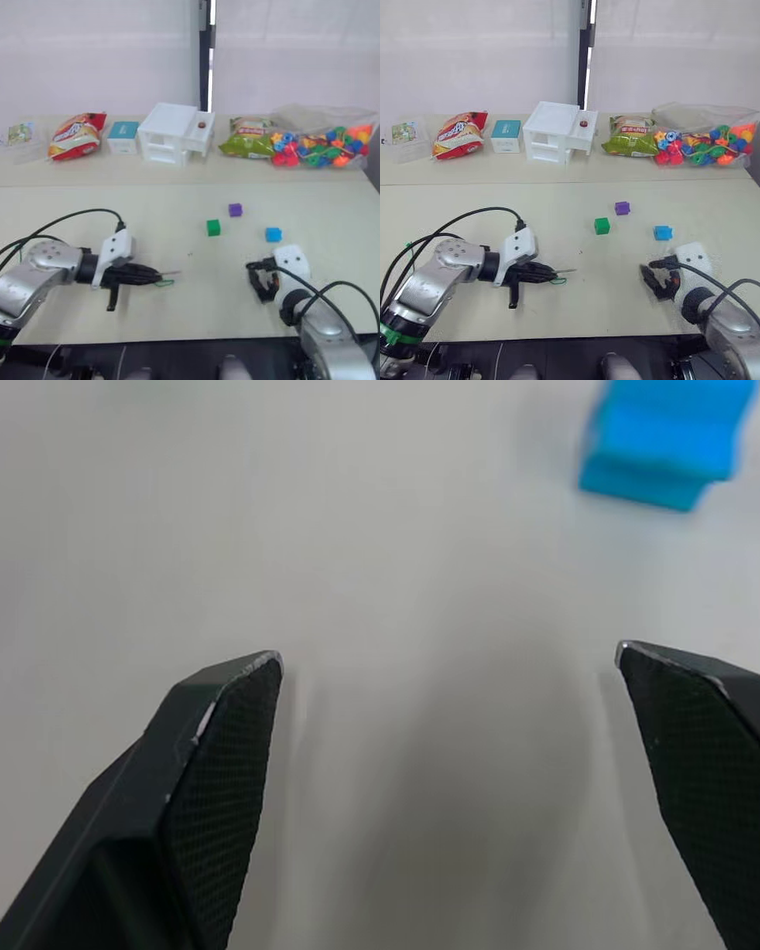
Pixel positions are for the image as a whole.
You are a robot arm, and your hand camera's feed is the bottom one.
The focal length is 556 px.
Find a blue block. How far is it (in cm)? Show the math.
Position in the image: (668, 429)
Opposite edges: (590, 415), (741, 446)
Apparent size = √((741 - 590)² + (446 - 415)²) = 154 px
True size ≈ 3.1 cm
Distance = focal length × true size / apparent size = 556 × 3.1 / 154 = 11.2 cm
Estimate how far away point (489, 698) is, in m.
0.11
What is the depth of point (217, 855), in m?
0.07
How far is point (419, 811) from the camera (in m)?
0.10
